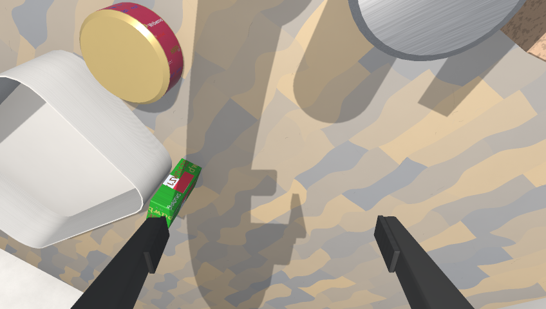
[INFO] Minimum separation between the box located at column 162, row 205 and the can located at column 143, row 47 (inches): 3.5
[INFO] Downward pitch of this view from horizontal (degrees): 50
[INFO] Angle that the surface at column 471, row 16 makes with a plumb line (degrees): 90
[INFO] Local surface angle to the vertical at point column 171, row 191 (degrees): 0
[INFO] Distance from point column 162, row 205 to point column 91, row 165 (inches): 6.8
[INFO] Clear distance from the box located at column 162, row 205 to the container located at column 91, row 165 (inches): 0.4
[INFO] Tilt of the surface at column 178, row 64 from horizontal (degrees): 90
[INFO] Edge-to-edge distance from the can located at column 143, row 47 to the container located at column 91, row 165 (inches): 1.1
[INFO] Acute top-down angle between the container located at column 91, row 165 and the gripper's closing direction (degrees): 33
